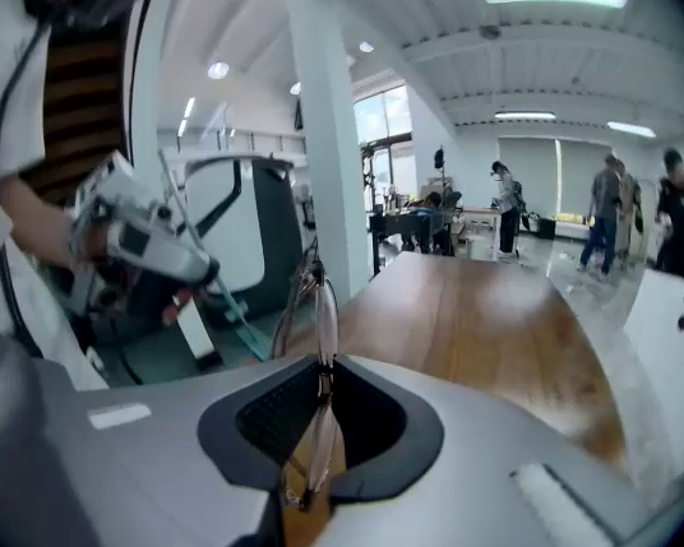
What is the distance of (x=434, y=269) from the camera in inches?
27.01

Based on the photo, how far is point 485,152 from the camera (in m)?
3.747

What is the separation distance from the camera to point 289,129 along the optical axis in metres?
5.965

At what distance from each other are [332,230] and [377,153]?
19.367ft

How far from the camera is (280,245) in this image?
47.41 inches

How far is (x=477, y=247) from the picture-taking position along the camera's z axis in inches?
95.12

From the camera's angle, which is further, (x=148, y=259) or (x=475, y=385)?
(x=475, y=385)

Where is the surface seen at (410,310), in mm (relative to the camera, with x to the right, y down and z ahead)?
(168, 92, 464)

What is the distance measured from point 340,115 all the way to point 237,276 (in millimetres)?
1081

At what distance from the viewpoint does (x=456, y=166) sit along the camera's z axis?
435.2cm

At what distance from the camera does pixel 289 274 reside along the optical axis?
1.299 meters

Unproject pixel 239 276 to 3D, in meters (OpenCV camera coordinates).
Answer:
(-0.619, 0.021, 1.071)

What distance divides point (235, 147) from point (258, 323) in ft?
21.659

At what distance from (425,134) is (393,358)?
613.9 cm

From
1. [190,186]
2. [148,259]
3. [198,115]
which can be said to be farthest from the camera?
[198,115]

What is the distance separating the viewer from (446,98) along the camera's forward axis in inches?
104.84

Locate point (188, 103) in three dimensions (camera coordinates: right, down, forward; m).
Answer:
(-4.464, -4.973, 3.404)

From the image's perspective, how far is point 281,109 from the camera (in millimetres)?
5385

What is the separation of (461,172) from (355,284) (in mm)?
5196

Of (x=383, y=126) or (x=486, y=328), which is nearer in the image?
(x=486, y=328)

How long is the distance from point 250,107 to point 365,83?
3814 millimetres

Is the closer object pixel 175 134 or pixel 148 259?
pixel 148 259

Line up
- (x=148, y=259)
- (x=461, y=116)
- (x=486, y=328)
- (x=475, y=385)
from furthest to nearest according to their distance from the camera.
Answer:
1. (x=461, y=116)
2. (x=486, y=328)
3. (x=475, y=385)
4. (x=148, y=259)
